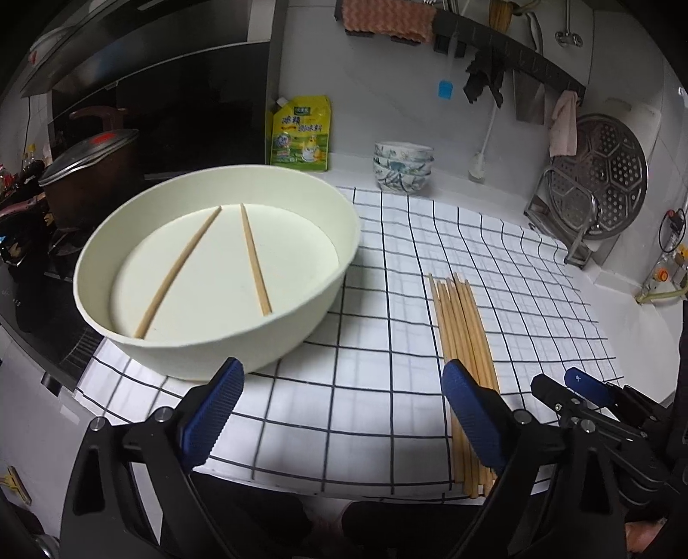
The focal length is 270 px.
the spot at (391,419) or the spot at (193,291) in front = spot at (391,419)
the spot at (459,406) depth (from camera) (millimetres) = 94
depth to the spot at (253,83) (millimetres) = 370
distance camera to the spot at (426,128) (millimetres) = 488
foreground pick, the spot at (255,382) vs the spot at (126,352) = spot at (126,352)
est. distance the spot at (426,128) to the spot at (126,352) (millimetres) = 632
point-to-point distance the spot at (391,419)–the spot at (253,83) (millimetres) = 570
